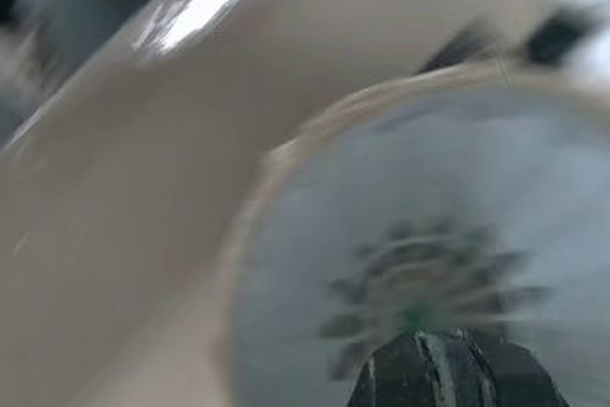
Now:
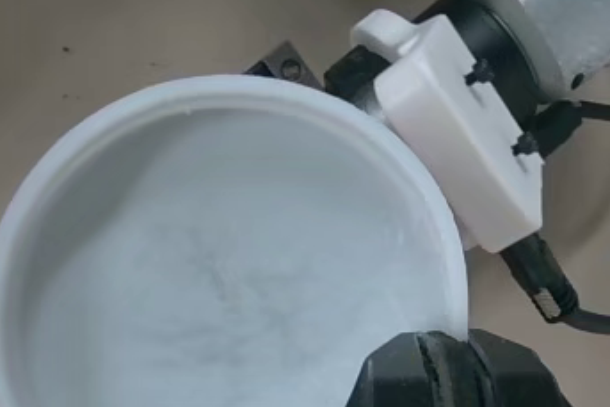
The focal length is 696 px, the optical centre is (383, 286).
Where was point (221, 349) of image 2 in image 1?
out of view
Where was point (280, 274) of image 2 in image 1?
out of view
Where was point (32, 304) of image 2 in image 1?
moved
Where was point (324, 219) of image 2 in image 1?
out of view
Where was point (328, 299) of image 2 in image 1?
out of view
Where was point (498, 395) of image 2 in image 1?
on the gripper
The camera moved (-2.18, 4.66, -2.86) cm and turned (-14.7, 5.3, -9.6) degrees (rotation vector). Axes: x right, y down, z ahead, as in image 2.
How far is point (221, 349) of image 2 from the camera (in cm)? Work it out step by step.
Match in image 1: out of view, so can't triangulate
Depth ≈ 10.9 cm
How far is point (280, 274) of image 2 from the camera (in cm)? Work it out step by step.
Match in image 1: out of view, so can't triangulate
Depth ≈ 10.9 cm
